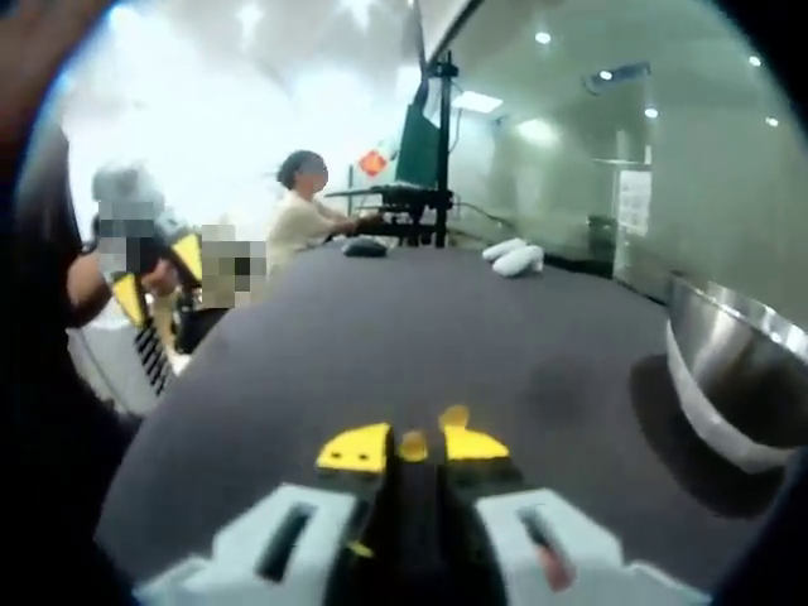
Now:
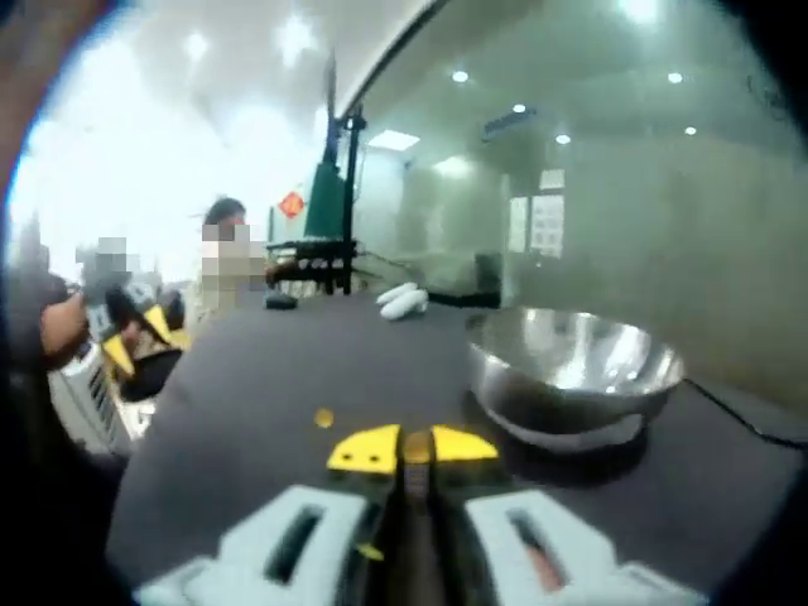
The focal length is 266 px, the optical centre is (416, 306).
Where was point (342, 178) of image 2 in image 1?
[436, 125]
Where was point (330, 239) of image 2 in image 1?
[423, 187]
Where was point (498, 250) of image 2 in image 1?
[610, 215]
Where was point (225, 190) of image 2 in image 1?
[298, 146]
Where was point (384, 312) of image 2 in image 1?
[496, 267]
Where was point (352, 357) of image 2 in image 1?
[471, 318]
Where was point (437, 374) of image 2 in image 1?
[586, 350]
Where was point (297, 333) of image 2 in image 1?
[390, 284]
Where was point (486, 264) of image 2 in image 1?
[599, 229]
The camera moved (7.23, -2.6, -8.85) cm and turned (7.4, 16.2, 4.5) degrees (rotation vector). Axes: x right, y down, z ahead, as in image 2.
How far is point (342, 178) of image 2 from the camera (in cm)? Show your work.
Same point in image 1: (436, 125)
Lens distortion: too large to triangulate
Depth by eye ≈ 88.2 cm
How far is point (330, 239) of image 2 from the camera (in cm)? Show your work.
Same point in image 1: (423, 187)
Lens distortion: too large to triangulate
Depth by eye ≈ 89.0 cm
